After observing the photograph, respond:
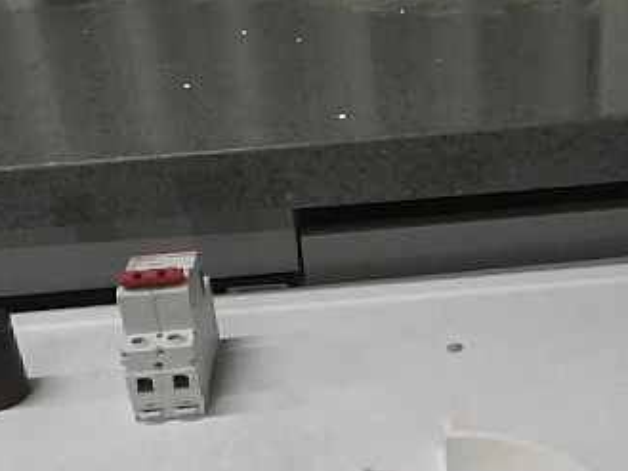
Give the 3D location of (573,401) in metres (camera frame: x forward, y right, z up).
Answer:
(0.445, 0.125, -0.080)

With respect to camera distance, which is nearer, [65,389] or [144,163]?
[65,389]

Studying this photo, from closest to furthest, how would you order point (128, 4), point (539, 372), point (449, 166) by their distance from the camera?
point (539, 372)
point (449, 166)
point (128, 4)

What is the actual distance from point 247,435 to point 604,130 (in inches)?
10.42

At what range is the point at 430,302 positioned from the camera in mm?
555

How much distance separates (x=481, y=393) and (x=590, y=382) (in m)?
0.054

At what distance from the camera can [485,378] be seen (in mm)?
473

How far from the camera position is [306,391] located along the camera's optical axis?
480 mm

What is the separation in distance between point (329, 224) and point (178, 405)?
0.169m

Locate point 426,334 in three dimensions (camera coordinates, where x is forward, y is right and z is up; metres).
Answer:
(0.520, 0.063, -0.055)

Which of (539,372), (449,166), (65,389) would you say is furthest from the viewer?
(449,166)

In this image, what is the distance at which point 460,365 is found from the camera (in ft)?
1.597

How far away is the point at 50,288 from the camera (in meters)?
0.594

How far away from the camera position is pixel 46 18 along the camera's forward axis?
0.997 metres

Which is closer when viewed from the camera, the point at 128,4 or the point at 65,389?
the point at 65,389

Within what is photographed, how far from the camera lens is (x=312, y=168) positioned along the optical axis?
54.5 centimetres

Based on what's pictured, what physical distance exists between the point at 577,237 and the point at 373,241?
0.126 metres

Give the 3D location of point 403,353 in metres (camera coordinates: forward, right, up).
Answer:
(0.503, 0.048, -0.064)

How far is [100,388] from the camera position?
50.4 centimetres

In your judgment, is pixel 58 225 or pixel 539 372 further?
pixel 58 225

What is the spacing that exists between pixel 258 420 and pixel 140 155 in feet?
0.588

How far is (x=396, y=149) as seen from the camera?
53.9cm

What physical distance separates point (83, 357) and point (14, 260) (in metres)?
0.088
